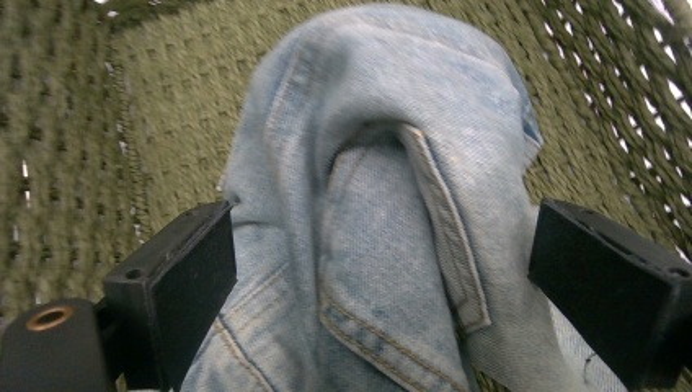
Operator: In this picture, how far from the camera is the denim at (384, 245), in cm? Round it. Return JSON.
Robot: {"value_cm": 11}
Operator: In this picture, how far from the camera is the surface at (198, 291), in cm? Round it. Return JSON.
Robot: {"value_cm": 8}
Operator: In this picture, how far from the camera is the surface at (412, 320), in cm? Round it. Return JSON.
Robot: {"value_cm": 10}
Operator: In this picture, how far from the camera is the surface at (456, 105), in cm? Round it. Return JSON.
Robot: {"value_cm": 10}
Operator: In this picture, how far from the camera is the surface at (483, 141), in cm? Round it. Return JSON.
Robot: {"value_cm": 10}
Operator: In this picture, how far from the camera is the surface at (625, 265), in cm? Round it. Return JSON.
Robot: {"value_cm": 6}
